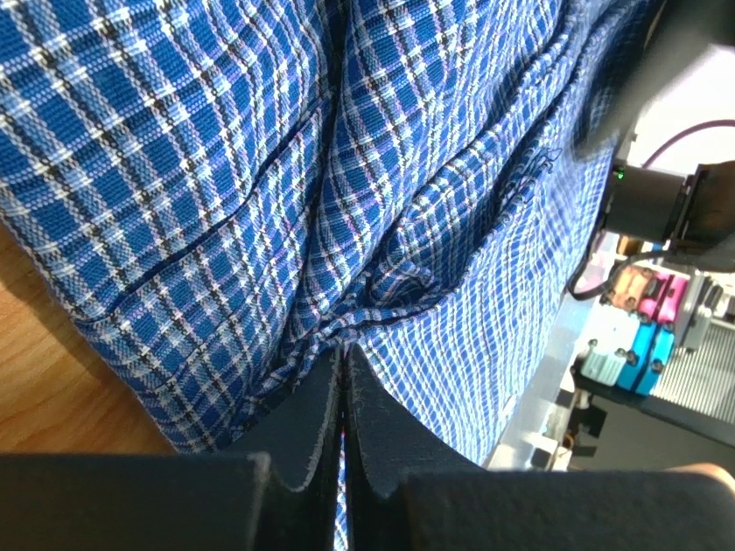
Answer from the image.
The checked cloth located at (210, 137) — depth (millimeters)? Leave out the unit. 81
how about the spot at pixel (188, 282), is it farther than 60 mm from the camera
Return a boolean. True
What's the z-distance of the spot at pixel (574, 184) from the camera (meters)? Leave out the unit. 0.244
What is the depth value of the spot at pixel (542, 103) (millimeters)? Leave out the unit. 178
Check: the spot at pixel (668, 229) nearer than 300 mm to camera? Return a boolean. False
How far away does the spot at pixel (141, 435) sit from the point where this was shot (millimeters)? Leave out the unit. 102
